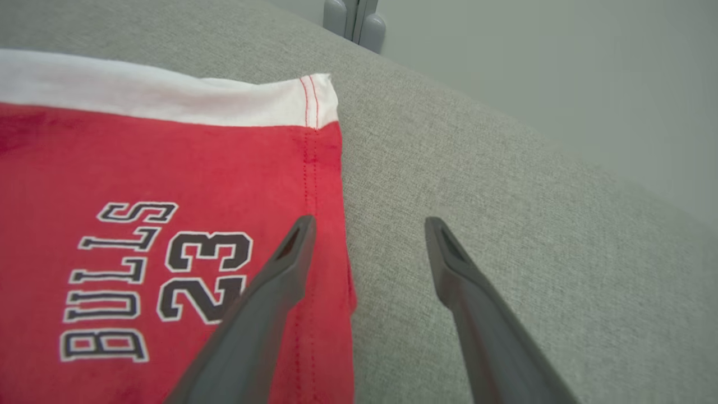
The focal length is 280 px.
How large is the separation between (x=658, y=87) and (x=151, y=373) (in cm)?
60.0

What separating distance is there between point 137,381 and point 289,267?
6.8cm

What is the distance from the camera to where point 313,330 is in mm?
109

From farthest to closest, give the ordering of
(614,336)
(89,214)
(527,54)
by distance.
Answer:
(527,54)
(614,336)
(89,214)

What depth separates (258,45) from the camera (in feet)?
0.625

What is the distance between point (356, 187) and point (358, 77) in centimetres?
9.5

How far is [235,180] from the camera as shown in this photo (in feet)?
0.428

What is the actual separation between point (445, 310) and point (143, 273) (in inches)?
4.99

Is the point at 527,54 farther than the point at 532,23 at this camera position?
Yes

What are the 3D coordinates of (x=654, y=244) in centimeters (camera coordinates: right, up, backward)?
(20.5, -3.1, -18.3)

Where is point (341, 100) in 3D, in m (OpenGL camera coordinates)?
(-0.011, 0.066, -0.181)

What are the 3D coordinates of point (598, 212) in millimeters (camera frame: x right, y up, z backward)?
(163, -8, -184)

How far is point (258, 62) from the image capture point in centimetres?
18.0

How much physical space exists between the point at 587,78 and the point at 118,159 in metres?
0.545

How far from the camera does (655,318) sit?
0.154m

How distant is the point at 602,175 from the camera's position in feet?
0.686

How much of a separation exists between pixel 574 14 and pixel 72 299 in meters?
0.533

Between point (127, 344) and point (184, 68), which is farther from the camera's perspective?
point (184, 68)

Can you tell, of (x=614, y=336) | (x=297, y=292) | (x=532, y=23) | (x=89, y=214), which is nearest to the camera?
(x=297, y=292)

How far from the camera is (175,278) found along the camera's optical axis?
0.346 feet

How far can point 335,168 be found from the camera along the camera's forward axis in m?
0.146

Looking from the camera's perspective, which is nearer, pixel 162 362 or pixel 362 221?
pixel 162 362

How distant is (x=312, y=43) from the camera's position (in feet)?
0.680
